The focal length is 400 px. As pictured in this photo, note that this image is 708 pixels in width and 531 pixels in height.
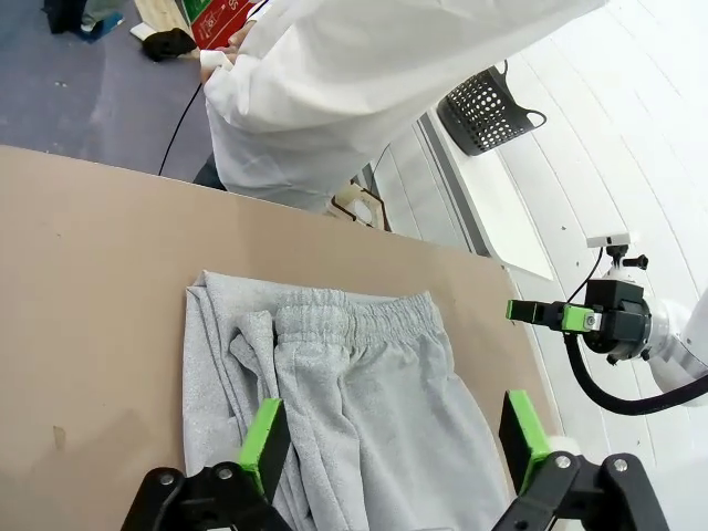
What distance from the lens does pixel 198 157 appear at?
142.0 cm

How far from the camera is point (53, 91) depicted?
103.3 centimetres

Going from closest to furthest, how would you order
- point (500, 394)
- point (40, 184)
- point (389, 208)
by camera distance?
point (40, 184), point (500, 394), point (389, 208)

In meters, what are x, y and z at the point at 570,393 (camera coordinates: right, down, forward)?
(0.974, 0.547, 1.543)

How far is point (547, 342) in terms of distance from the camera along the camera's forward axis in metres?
1.635

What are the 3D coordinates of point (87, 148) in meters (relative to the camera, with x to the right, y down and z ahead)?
(-0.870, -0.402, 1.075)

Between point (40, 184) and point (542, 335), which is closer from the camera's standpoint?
point (40, 184)

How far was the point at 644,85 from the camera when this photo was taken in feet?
4.355

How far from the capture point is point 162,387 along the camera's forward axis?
8.45 inches

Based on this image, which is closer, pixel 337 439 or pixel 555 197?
pixel 337 439

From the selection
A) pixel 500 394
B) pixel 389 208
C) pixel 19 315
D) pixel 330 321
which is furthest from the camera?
pixel 389 208

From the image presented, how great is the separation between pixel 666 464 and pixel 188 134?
2.452 metres

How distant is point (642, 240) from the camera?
1373 millimetres

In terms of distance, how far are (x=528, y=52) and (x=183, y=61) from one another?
1691mm

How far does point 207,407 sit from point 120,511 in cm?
8.8

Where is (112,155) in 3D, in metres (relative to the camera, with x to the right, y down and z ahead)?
(-0.804, -0.387, 1.137)

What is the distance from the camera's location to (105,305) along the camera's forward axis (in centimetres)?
20.8

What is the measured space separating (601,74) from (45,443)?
2.118 meters

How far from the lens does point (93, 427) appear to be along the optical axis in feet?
0.565

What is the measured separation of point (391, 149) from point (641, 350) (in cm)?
198.5

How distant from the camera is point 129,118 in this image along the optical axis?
4.102ft

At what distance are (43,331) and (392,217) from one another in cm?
206.2

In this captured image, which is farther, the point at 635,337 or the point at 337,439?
the point at 635,337
